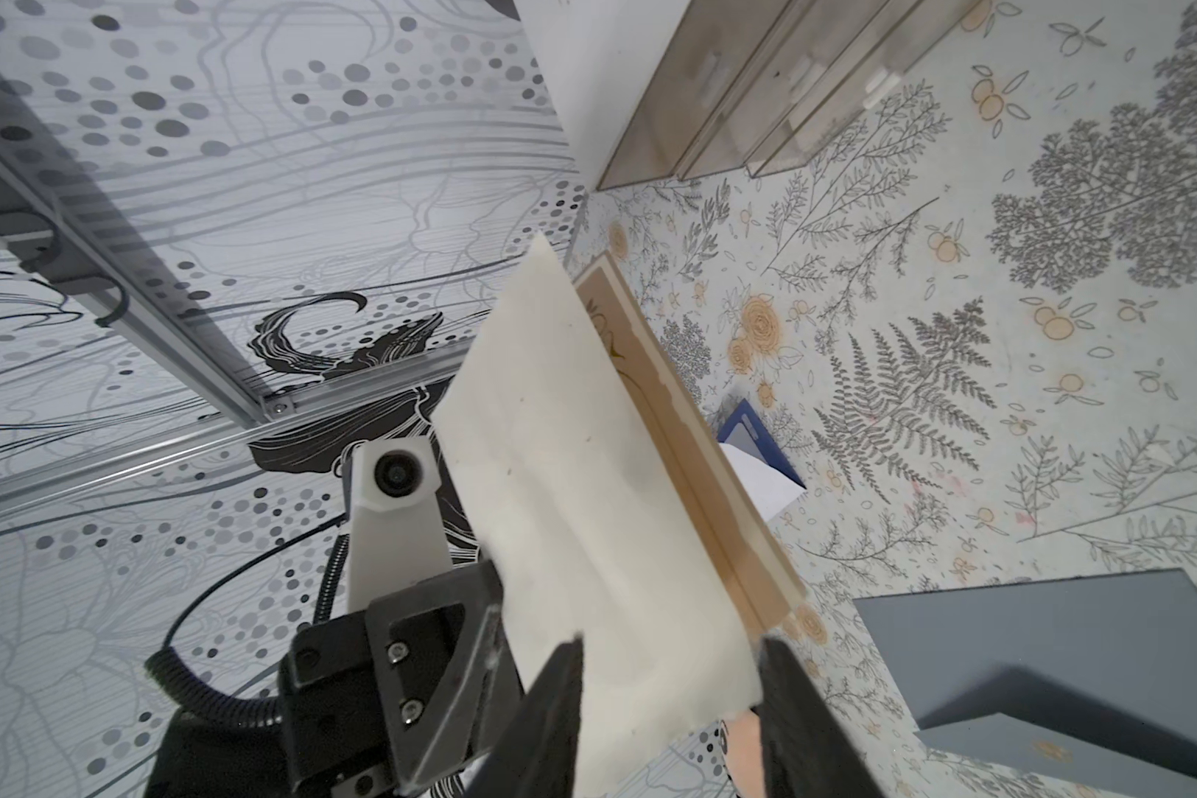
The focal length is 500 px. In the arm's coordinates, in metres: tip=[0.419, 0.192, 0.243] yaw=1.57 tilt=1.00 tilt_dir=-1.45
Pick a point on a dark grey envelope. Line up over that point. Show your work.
Dark grey envelope: pixel (1106, 667)
Going straight down, the gripper lands at: (1146, 348)
Error right in the image ≈ 0.045 m (measured parallel to the ground, though from here the point appears left of the landing spot)
Error up in the image ≈ -0.152 m
Image right, in the arm's axes = (cos(yaw), sin(yaw)) = (cos(1.57), sin(1.57)) = (0.001, 1.000)
Image up, in the arm's axes = (-sin(yaw), cos(yaw)) = (-1.000, 0.001)
Move = error right × image right + error up × image up = 0.045 × (0.001, 1.000) + (-0.152) × (-1.000, 0.001) = (0.152, 0.045) m
New position = tip + move = (0.419, 0.192) + (0.152, 0.045) = (0.571, 0.237) m
Distance to move = √(0.152² + 0.045²) = 0.159 m
Lined up already (within 0.02 m)? 0.159 ≥ 0.02, so no
